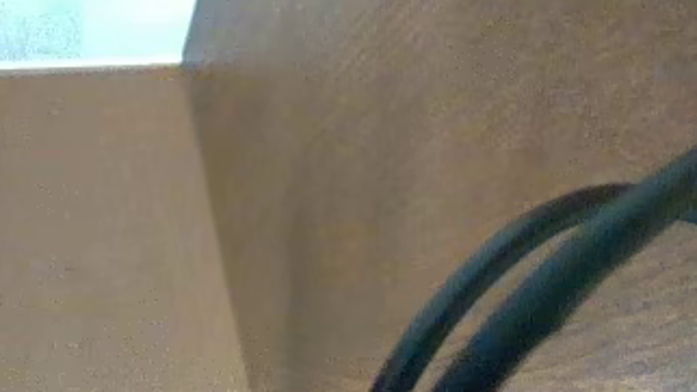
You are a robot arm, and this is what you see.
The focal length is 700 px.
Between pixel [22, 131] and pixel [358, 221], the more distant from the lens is pixel [22, 131].
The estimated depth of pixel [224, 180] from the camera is 79.3 cm.
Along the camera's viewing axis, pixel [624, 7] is 22.2 cm out.
